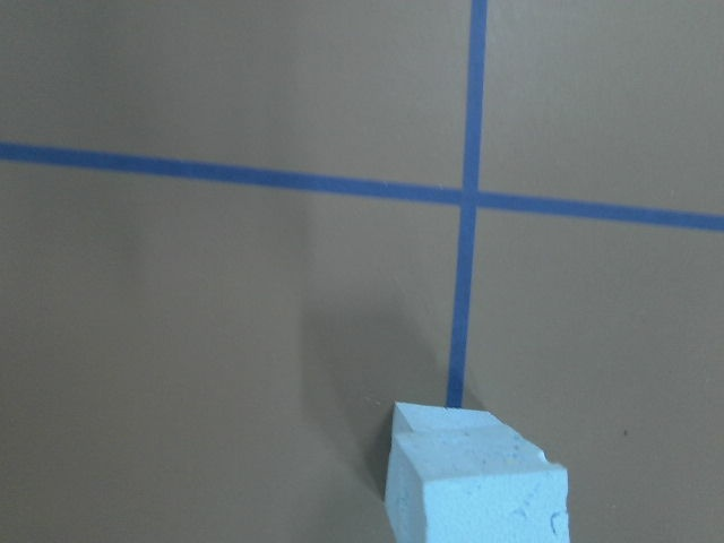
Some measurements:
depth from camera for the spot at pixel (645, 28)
It's roughly 330 mm from the lens.
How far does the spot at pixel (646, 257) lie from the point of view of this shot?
Depth: 332 mm.
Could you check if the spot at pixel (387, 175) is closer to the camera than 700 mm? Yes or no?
Yes.
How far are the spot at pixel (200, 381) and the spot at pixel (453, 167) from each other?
It's about 196 mm.
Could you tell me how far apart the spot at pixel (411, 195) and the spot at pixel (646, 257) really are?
Around 155 mm.
